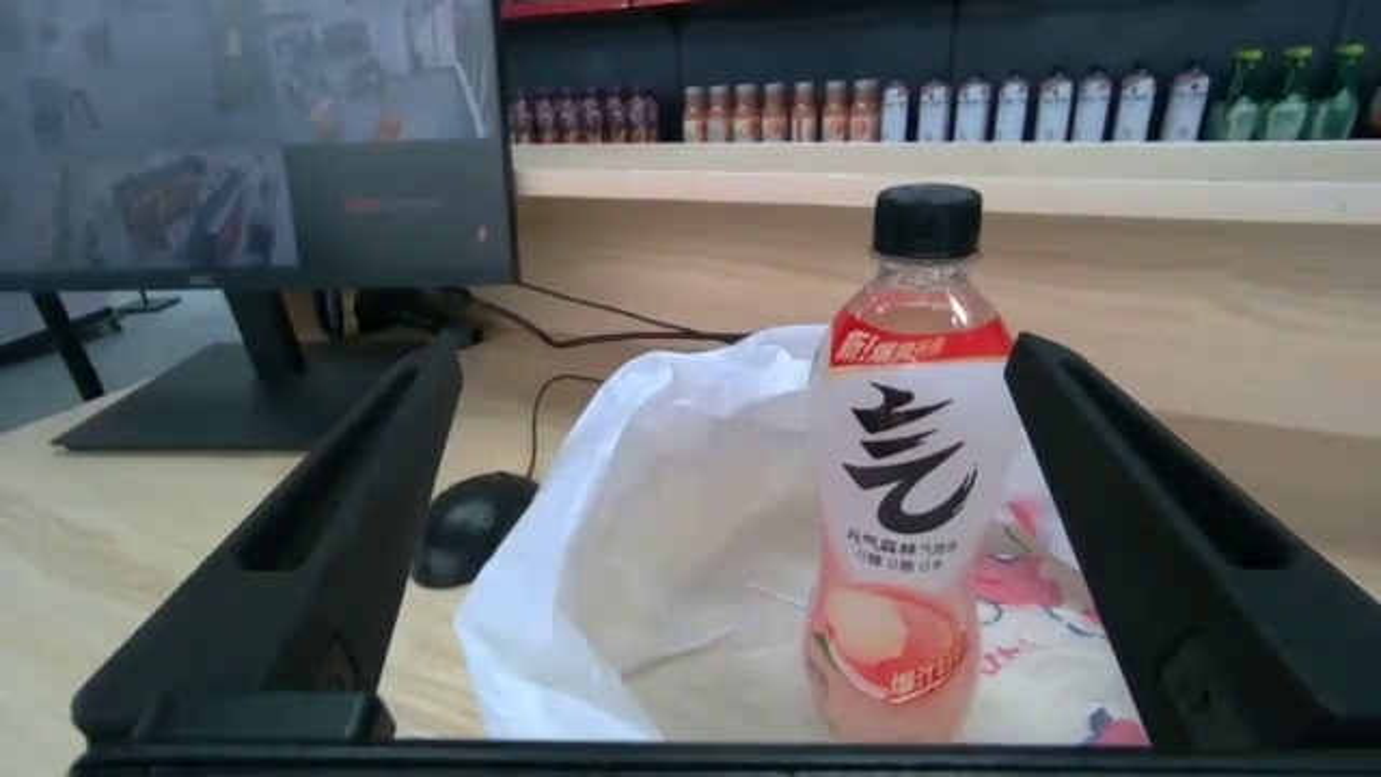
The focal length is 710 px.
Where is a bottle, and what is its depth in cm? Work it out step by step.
Pixel: (907, 538)
Edge pixels: (821, 460), (1009, 463)
Apparent size = √((1009 − 821)² + (463 − 460)²) = 188 px
Physical size ≈ 5.5 cm
Depth = focal length × physical size / apparent size = 710 × 5.5 / 188 = 20.8 cm
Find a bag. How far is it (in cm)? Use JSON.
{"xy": [646, 564], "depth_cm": 33.3}
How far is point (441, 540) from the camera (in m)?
0.379
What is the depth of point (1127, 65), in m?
1.622
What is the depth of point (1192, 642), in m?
0.077
